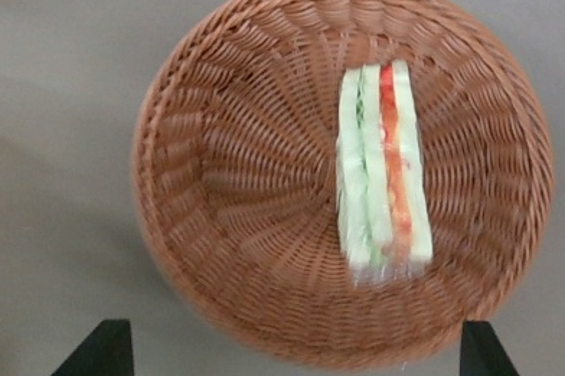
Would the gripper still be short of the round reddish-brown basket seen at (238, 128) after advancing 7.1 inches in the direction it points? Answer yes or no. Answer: Yes
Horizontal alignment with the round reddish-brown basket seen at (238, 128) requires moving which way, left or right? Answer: Left
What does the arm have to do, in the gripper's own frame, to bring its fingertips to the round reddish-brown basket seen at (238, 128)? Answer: 2.6 inches to the left, 0.9 inches up, 10.7 inches forward
